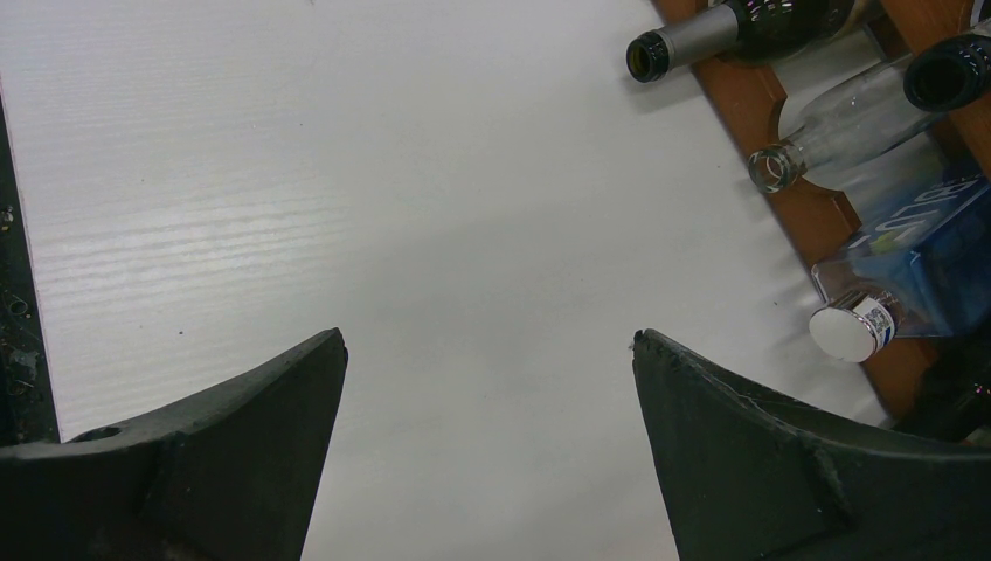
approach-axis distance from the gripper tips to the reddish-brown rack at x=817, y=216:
16.2 centimeters
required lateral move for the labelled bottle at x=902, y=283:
right
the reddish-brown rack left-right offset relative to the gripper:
right 21.6 centimeters
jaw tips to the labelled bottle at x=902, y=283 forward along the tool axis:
8.5 centimeters
